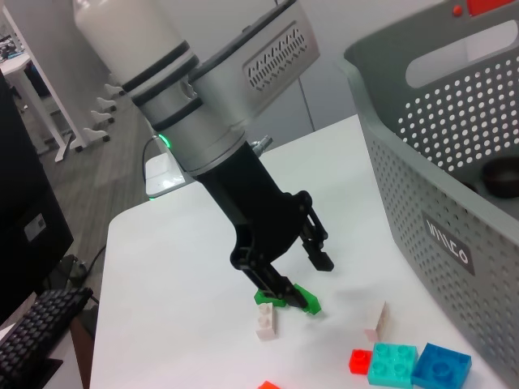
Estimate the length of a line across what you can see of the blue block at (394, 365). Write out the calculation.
Real size ≈ 3.0 cm
Edges: (371, 362), (412, 368)
Size in the image = sqrt((412 - 371)^2 + (368 - 362)^2) = 41 px
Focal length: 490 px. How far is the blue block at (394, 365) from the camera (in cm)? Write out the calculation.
Distance from the camera = focal length * real size / size in the image = 490 * 3.0 / 41 = 35.9 cm
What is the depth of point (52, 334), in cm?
86.2
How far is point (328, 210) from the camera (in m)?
0.56
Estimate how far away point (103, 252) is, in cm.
208.8
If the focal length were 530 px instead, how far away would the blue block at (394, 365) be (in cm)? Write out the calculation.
Distance from the camera = focal length * real size / size in the image = 530 * 3.0 / 41 = 38.8 cm
